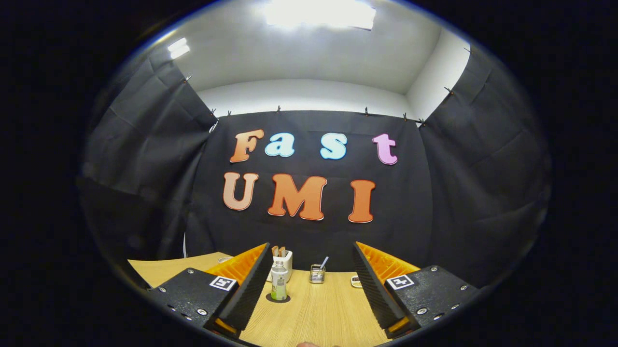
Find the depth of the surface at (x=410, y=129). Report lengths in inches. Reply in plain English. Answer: From the look of it, the surface at (x=410, y=129) is 42.6 in from the camera.
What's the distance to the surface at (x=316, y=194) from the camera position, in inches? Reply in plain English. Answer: The camera is separated from the surface at (x=316, y=194) by 36.5 in.
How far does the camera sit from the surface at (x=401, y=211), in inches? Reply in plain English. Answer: The camera is separated from the surface at (x=401, y=211) by 32.9 in.
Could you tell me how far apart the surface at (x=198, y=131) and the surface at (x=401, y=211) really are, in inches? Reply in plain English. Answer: The Euclidean distance from the surface at (x=198, y=131) to the surface at (x=401, y=211) measures 73.5 in.
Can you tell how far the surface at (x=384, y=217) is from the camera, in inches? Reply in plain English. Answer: The surface at (x=384, y=217) sits 33.0 in from the camera.
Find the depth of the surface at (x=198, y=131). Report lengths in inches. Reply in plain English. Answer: Measured from the camera, the surface at (x=198, y=131) is 46.9 in away.
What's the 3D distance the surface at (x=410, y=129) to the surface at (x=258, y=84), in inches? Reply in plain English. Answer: The 3D distance between the surface at (x=410, y=129) and the surface at (x=258, y=84) comes to 98.4 in.
